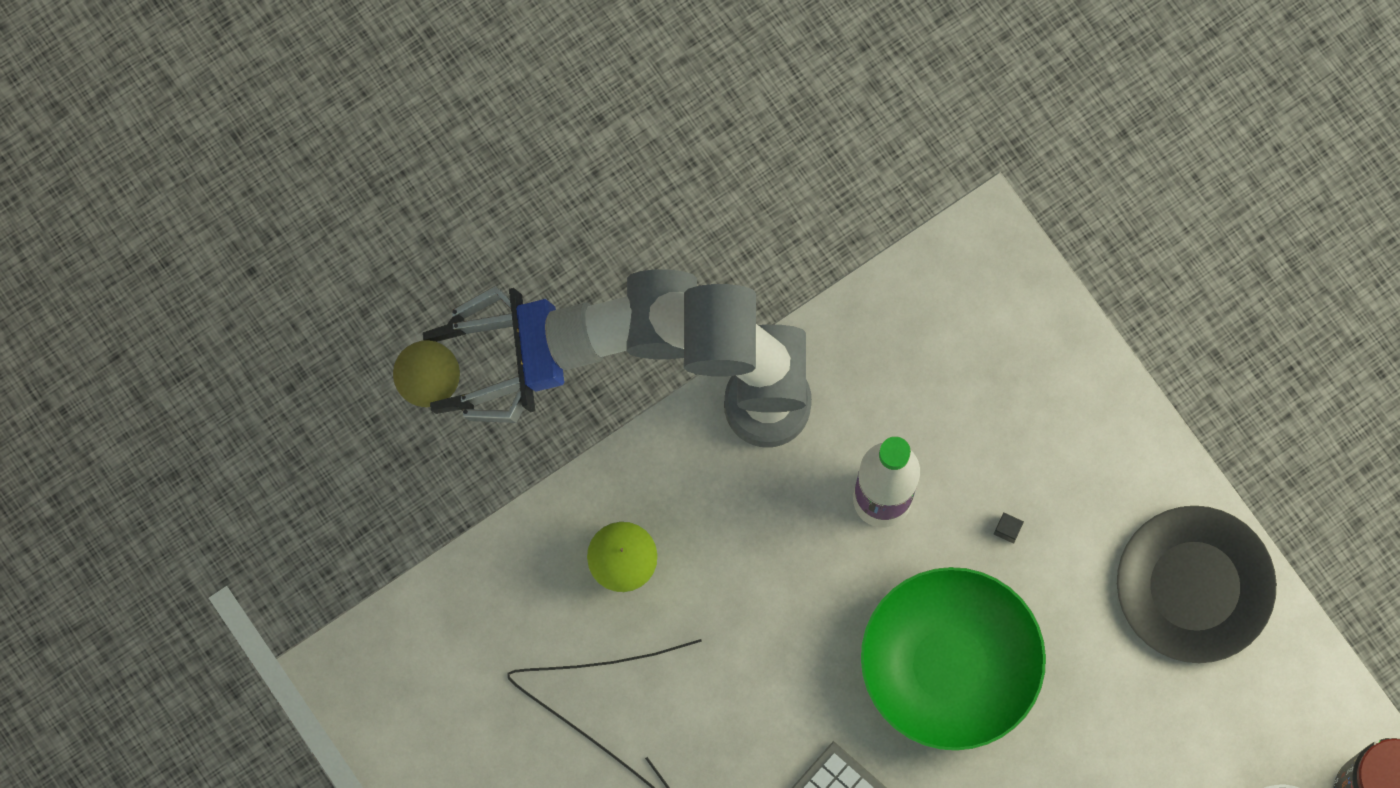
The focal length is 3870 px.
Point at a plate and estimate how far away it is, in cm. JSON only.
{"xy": [1196, 584], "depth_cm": 395.1}
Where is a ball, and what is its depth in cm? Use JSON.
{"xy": [426, 373], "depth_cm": 382.4}
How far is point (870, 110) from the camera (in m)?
4.954
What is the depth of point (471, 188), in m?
4.926
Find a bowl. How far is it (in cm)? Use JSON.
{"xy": [953, 658], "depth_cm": 393.2}
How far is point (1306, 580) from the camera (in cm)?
482.1
